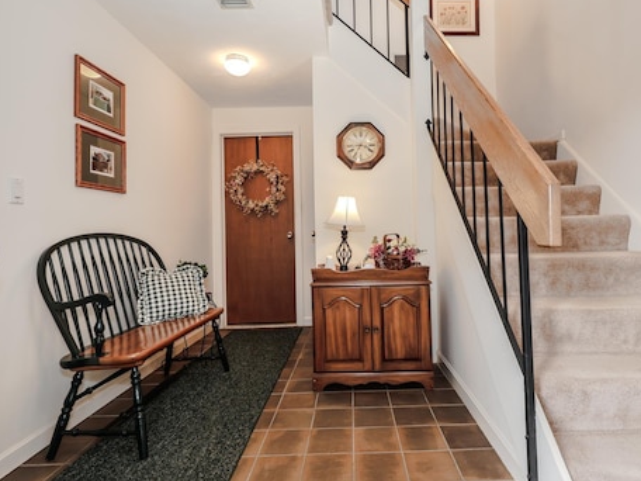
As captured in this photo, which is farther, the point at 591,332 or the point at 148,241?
the point at 148,241

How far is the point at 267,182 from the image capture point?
14.5 feet

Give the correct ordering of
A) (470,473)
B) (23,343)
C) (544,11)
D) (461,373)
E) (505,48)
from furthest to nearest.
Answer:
(505,48) > (544,11) > (461,373) > (23,343) > (470,473)

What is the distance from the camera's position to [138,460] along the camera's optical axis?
1.86 metres

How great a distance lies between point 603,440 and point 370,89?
2.88m

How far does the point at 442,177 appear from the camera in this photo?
8.35 ft

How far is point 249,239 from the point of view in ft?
14.8

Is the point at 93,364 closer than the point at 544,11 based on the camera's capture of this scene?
Yes

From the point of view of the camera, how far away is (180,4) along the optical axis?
8.17 feet

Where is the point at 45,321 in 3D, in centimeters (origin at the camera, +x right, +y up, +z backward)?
(-133, -39, -212)

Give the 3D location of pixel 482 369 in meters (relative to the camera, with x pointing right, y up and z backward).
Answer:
(0.78, -0.61, -1.90)

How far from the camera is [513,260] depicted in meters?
1.89

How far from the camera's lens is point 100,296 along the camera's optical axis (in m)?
1.99

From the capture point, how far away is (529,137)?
3.37 meters

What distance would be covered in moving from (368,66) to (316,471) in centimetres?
295

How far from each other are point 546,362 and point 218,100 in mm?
3882

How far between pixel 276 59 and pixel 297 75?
34cm

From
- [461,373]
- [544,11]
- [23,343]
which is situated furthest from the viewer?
[544,11]

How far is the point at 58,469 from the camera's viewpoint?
186 centimetres

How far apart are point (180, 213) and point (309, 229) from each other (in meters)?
1.34

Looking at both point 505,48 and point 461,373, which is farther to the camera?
point 505,48

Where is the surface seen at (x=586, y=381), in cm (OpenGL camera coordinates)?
(94, -49, -137)

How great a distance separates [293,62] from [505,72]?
211 cm
